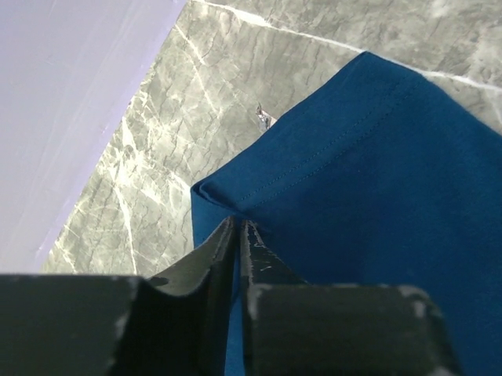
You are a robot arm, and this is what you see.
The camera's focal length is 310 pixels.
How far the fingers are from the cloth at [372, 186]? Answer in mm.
Approximately 64 millimetres.
